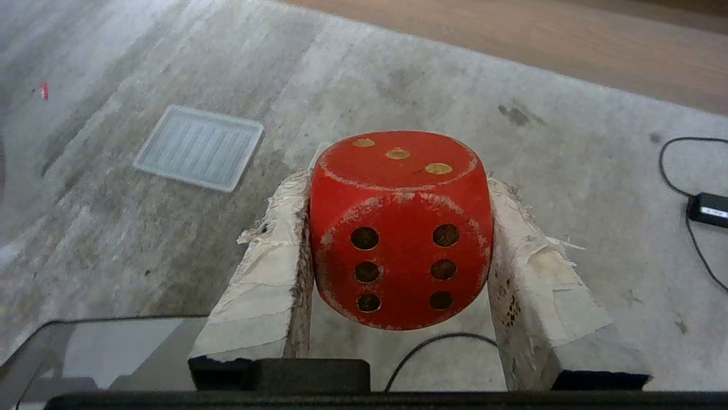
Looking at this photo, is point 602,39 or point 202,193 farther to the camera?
point 602,39

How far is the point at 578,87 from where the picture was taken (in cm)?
82.2

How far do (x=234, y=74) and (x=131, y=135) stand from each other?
0.944 feet

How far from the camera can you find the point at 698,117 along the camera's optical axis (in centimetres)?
77.2

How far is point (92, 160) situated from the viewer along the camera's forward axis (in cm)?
85.8

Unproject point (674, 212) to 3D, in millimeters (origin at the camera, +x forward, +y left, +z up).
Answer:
(696, -600, -9)

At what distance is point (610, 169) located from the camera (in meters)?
0.737

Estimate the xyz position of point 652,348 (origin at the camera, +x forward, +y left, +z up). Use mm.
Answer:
(608, -487, -237)

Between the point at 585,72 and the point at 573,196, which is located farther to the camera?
the point at 585,72

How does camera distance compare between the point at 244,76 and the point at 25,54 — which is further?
the point at 25,54

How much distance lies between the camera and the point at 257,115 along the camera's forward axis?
0.864 m

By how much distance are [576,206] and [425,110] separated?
0.372 m

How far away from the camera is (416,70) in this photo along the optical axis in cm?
87.9

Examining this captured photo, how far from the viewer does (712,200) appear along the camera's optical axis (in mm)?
674

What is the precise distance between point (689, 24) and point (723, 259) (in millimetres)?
589

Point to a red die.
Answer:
(401, 228)

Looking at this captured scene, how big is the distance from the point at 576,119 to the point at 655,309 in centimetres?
40.4

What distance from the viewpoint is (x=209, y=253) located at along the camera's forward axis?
735mm
